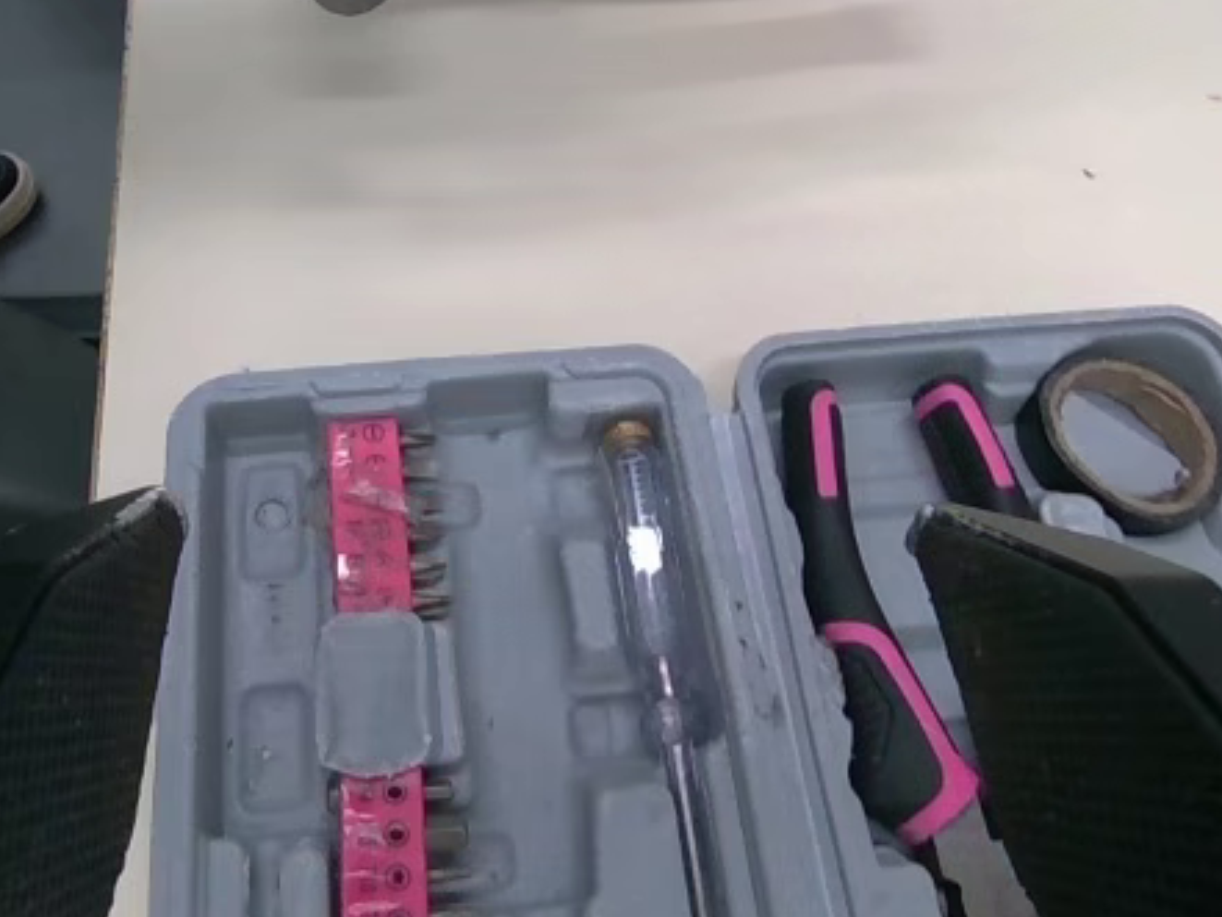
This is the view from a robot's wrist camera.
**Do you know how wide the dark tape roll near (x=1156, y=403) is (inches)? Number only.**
1.8

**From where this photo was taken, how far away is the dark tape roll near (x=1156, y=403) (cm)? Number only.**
25.0

